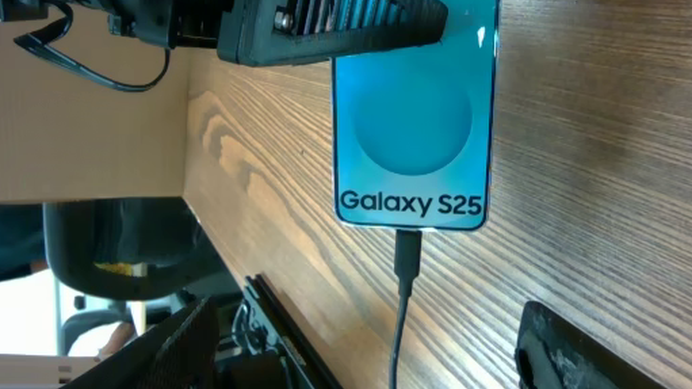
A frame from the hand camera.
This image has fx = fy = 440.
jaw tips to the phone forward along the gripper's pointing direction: 4.3 in
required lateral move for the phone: Right
